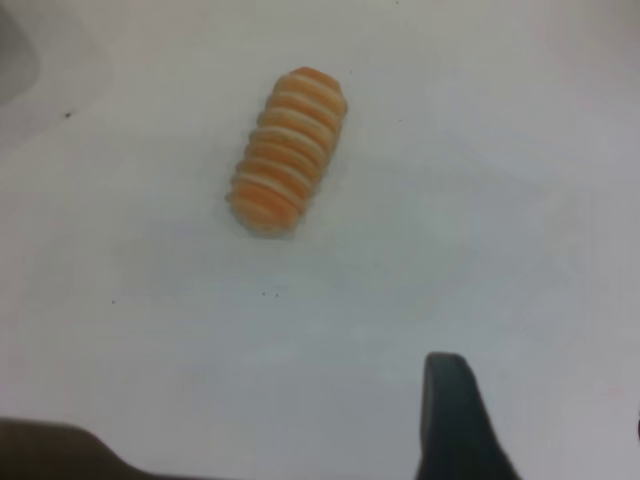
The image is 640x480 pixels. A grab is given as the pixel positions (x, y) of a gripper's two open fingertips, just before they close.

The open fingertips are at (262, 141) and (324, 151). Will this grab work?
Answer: No

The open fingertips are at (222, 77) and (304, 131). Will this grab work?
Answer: No

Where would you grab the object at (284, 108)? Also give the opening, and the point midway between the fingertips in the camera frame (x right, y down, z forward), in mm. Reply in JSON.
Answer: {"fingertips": [[239, 137], [340, 170]], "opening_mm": 86, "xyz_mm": [-20, -73, 487]}

